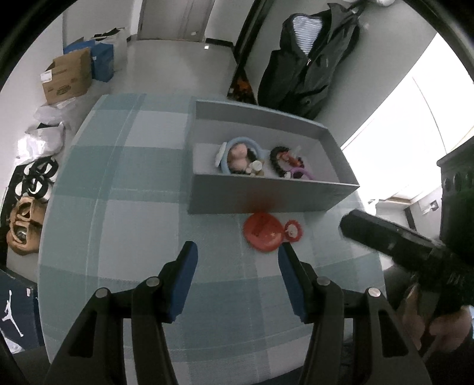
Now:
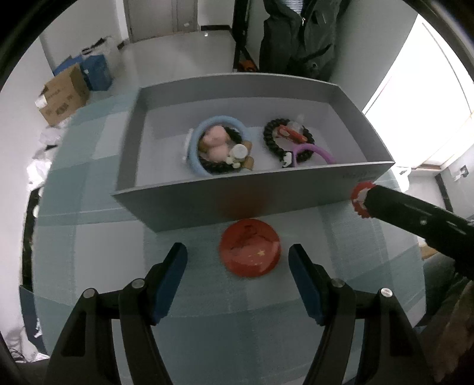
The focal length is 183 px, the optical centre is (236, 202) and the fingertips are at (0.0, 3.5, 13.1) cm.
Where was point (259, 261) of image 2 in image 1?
[268, 242]
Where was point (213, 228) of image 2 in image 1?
[232, 216]
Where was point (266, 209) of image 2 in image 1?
[272, 208]
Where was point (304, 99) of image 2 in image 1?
[303, 135]
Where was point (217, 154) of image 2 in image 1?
[238, 164]
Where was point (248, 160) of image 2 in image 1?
[260, 172]
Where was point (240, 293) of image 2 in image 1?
[253, 264]
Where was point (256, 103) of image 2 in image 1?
[270, 133]
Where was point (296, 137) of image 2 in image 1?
[293, 162]
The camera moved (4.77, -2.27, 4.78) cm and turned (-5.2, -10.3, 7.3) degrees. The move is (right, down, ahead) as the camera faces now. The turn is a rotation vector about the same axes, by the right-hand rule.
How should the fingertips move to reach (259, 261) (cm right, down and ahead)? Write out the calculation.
Match in image 1: (268, 242)
Lens distortion: small
Without the rotation = (268, 242) rotated by (5.2, 10.3, -7.3) degrees = (307, 220)
Disparity in x = 307 − 259 = 48 px
Pixels from centre = 307 − 236 = 71 px
Depth = (focal length × move right − pixels from centre × move ahead) ÷ disparity = (183 × 4.77 − 71 × 4.78) ÷ 48 = (872.91 − 339.38) ÷ 48 = 533.53 ÷ 48 = 11.1 cm
Right of the camera ≈ 1.4 cm
Down from the camera ≈ 3.8 cm
Offset = (right, down, depth) − fingertips = (1.4, 3.8, 11.1) − (0.0, 3.5, 13.1) = (1.4, 0.3, -2.0) cm
Is that point where the fingertips would close? yes
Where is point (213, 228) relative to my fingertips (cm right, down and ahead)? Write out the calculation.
Match in image 1: (232, 216)
Lens distortion: small
Without the rotation = (232, 216) rotated by (5.2, 10.3, -7.3) degrees = (266, 198)
Disparity in x = 266 − 213 = 53 px
Pixels from centre = 266 − 236 = 30 px
Depth = (focal length × move right − pixels from centre × move ahead) ÷ disparity = (183 × 4.77 − 30 × 4.78) ÷ 53 = (872.91 − 143.4) ÷ 53 = 729.51 ÷ 53 = 13.8 cm
Right of the camera = (x − centre x) × depth ÷ focal length = (213 − 236) × 13.8 ÷ 183 = -1.7 cm
Down from the camera = (y − centre y) × depth ÷ focal length = (228 − 202) × 13.8 ÷ 183 = 2.0 cm
Offset = (right, down, depth) − fingertips = (-1.7, 2.0, 13.8) − (0.0, 3.5, 13.1) = (-1.7, -1.5, 0.7) cm
Is that point where the fingertips would close? maybe
